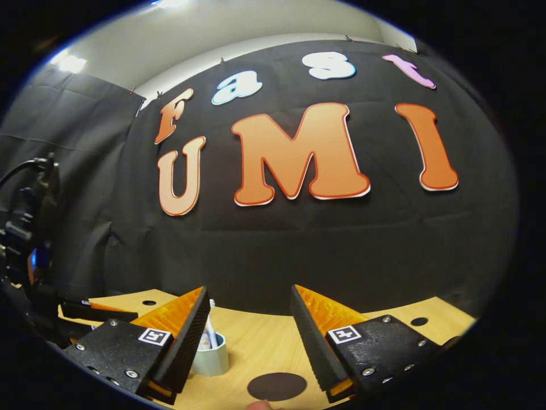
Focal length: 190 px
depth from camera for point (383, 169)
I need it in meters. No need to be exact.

0.37 meters

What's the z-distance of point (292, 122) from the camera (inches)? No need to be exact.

18 inches

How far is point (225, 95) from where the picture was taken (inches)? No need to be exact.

23 inches

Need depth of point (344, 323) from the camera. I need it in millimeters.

79 millimeters

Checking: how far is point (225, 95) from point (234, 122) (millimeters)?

193 millimeters

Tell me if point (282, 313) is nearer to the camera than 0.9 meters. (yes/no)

Yes

